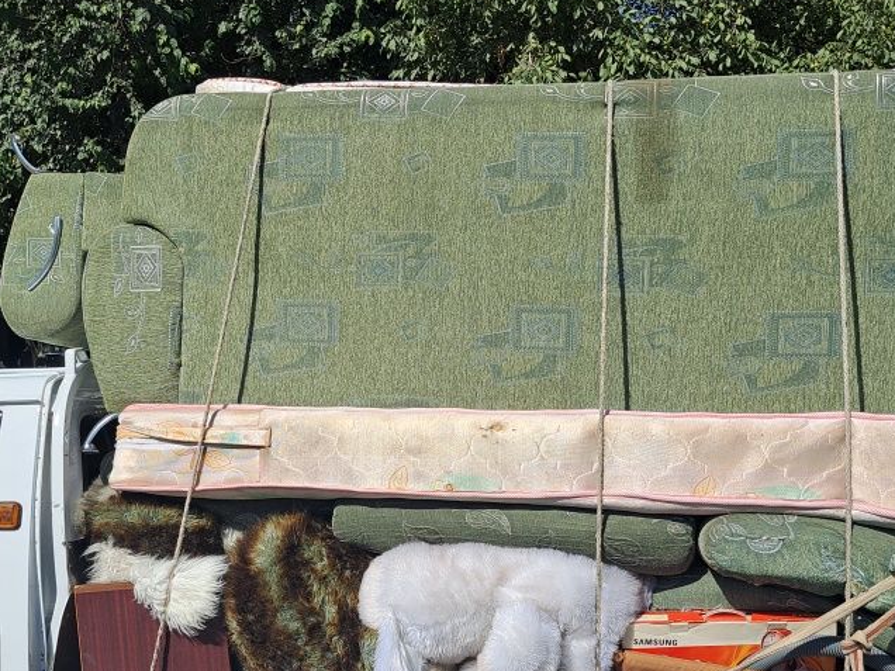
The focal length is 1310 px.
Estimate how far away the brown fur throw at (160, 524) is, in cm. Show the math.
Edge pixels: (80, 509), (223, 539)
Actual size ~ 41.2 cm
Apparent size = sqrt((223 - 80)**2 + (539 - 509)**2) = 146 px
Distance = focal length * actual size / apparent size = 1310 * 41.2 / 146 = 369.7 cm
